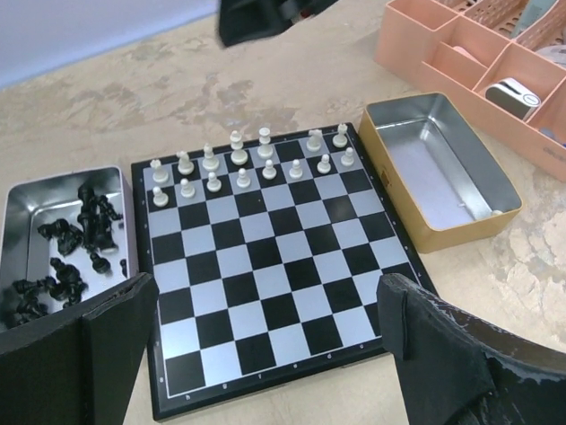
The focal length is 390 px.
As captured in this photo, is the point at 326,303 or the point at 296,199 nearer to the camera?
the point at 326,303

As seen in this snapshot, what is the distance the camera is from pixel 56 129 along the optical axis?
0.51m

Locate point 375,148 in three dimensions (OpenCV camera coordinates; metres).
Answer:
(0.111, -0.076, 0.460)

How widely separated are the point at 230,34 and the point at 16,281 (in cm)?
30.9

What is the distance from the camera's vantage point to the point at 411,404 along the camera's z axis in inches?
4.49

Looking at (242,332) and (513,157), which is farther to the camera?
(513,157)

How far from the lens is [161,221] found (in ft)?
1.37

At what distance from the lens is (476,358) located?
0.249ft

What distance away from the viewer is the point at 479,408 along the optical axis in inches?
2.92

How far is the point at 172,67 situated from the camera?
584mm

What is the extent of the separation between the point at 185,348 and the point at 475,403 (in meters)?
0.31

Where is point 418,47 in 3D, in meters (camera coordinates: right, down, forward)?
(0.187, -0.227, 0.526)

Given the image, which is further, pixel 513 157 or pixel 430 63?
pixel 430 63

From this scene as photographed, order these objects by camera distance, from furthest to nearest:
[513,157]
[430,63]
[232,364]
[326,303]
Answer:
[430,63] > [513,157] > [326,303] > [232,364]

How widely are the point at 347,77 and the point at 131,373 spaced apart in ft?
1.77

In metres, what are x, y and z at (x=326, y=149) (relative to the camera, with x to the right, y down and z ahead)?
(0.055, -0.078, 0.478)

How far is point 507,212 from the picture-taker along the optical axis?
16.72 inches

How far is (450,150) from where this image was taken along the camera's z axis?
1.636 ft

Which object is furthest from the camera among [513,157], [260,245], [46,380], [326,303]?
[513,157]

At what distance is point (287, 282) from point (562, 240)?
1.057 feet

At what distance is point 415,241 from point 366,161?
0.385 ft

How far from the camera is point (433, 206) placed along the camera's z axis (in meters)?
0.45

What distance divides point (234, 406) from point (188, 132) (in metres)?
0.34
